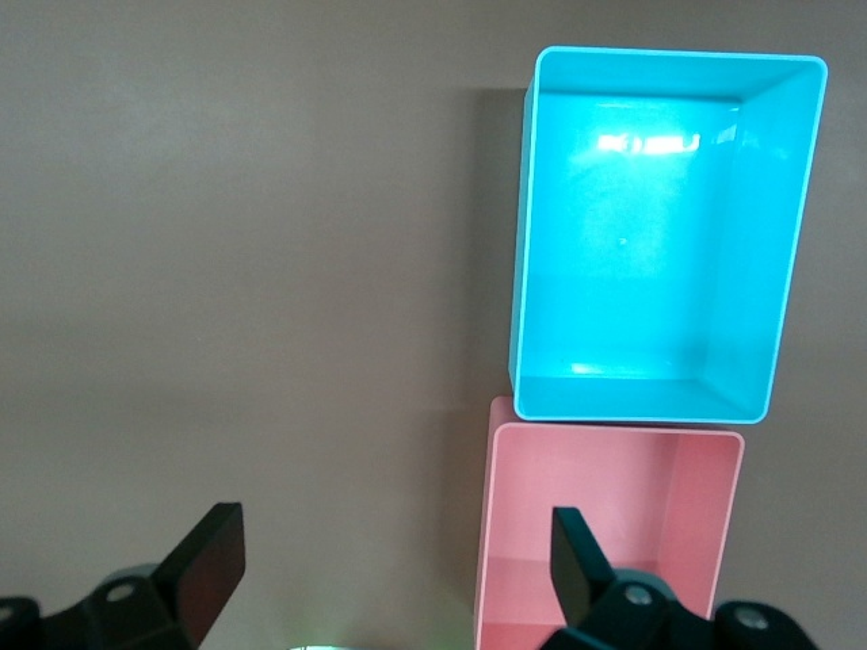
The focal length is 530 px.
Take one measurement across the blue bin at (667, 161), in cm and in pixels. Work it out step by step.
Physical size ≈ 32.0 cm
Edges: (655, 420), (677, 51)
Size in pixels = √((677 − 655)² + (420 − 51)²) = 370 px
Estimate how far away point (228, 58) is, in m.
0.502
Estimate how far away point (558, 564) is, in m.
0.139
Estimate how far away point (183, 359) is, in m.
0.567
